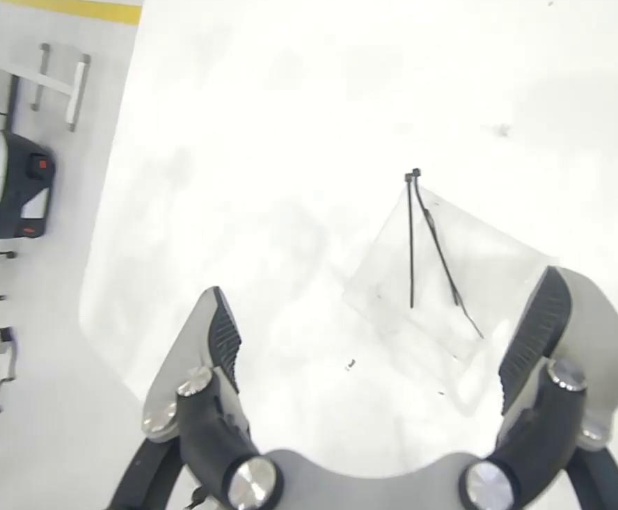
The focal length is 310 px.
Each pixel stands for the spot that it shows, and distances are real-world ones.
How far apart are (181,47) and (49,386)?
122.19 inches

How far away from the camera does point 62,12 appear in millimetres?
2693

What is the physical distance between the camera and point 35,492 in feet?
9.16

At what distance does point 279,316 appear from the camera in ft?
0.99

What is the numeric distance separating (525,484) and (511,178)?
0.19 m

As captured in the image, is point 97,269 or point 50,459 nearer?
point 97,269

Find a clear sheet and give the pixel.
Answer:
(505, 250)

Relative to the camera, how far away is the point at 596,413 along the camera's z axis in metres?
0.06

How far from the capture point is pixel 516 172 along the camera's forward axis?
182 millimetres

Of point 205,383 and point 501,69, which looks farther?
point 501,69

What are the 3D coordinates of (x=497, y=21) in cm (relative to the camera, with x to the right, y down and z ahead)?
(13.1, -16.2, 19.7)

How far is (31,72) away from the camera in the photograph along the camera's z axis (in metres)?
2.56

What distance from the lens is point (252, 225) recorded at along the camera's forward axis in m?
0.33

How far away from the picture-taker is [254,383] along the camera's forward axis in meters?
0.32

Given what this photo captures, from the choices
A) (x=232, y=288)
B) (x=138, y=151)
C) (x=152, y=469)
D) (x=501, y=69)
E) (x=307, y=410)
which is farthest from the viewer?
(x=138, y=151)

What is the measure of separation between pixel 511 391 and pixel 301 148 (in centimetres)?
27.1

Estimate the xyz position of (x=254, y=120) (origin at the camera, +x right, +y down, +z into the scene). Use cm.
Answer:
(-5.1, -13.8, 34.3)

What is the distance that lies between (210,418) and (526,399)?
0.07 meters
